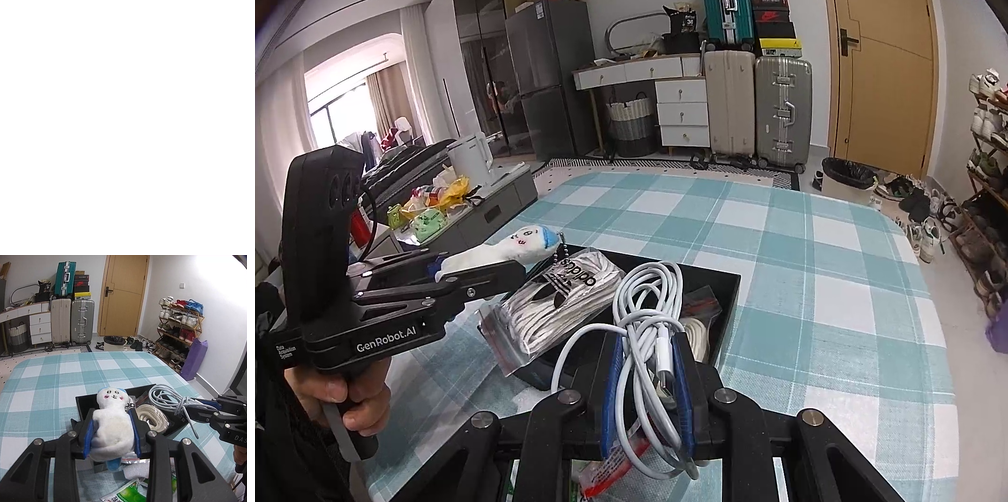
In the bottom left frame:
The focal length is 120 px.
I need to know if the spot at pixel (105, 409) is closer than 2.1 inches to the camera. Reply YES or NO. NO
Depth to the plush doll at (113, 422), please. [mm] Around 90 millimeters.
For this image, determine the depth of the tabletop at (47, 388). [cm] The tabletop at (47, 388) sits about 28.0 centimeters away.
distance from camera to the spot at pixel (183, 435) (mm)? I'd say 236 millimeters.
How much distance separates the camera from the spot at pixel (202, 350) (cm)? That's 116.0 centimeters.
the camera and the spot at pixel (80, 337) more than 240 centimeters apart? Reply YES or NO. NO
